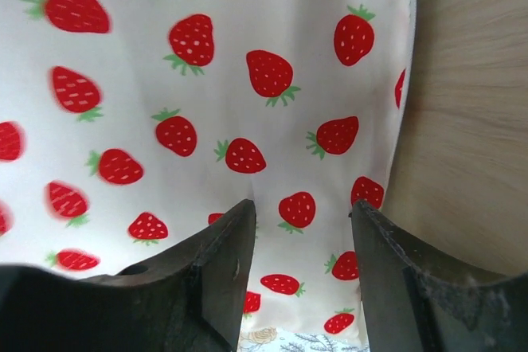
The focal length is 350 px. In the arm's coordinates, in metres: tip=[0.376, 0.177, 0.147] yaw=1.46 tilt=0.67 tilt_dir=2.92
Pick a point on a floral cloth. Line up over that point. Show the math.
Floral cloth: at (181, 91)
Where the gripper would land: (303, 206)
Offset right in the picture ~ -0.047 m
Offset up in the picture ~ 0.050 m
Picture right, in the arm's axes = (cos(yaw), sin(yaw)) = (cos(1.46), sin(1.46)) = (0.111, 0.994)
Picture up, in the arm's axes = (-sin(yaw), cos(yaw)) = (-0.994, 0.111)
Move = offset right * picture right + offset up * picture up = -0.047 * (0.111, 0.994) + 0.050 * (-0.994, 0.111) = (-0.055, -0.041) m
Goal = tip + move = (0.376, 0.177) + (-0.055, -0.041) = (0.321, 0.136) m
Distance to move = sqrt((-0.055)**2 + (-0.041)**2) = 0.069 m
Lined up before moving (within 0.02 m)? 0.069 >= 0.02, so no
